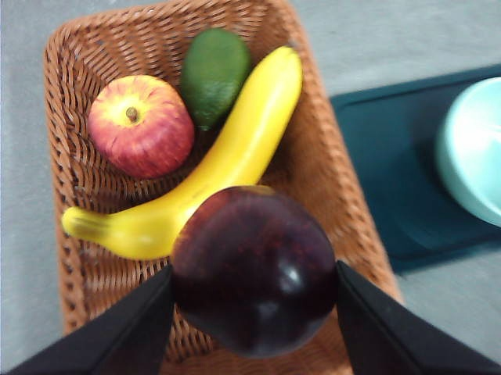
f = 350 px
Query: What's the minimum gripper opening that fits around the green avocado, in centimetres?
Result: 4.6 cm
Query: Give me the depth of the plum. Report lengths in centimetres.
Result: 9.9 cm
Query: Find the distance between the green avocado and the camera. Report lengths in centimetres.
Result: 25.9 cm
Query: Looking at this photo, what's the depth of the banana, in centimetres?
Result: 25.3 cm
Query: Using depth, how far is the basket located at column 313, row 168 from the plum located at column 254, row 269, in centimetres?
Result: 17.7 cm
